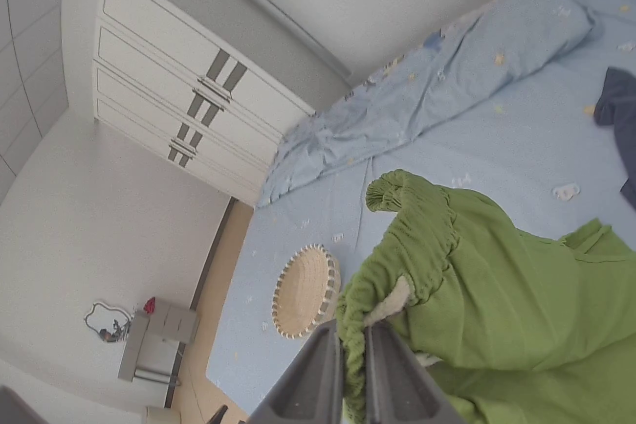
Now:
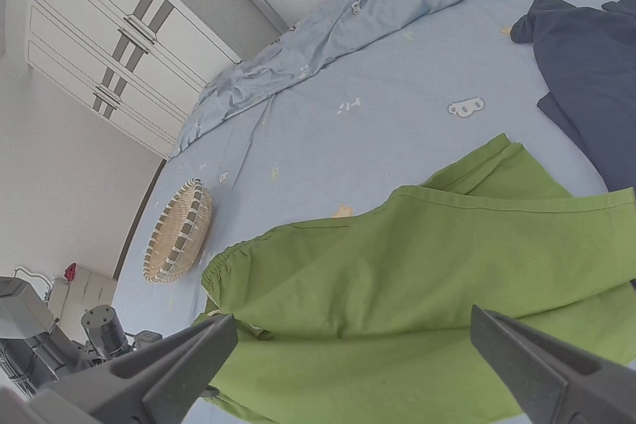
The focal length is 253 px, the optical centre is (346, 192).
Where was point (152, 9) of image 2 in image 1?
[226, 70]
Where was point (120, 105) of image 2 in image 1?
[196, 155]
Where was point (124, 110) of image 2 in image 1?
[200, 160]
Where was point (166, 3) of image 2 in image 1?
[239, 64]
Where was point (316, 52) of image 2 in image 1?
[411, 120]
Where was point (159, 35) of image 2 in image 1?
[233, 94]
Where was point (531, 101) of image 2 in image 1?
[616, 188]
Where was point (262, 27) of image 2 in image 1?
[326, 74]
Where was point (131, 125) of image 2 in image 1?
[208, 172]
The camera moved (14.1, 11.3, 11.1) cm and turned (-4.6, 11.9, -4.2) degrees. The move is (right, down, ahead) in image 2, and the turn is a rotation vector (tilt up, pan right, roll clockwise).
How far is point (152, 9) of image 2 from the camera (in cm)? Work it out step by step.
Match in image 1: (226, 70)
Lens distortion: too large to triangulate
Estimated depth ≈ 92.7 cm
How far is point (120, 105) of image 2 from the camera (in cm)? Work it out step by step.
Match in image 1: (196, 155)
Lens distortion: too large to triangulate
Estimated depth ≈ 152.3 cm
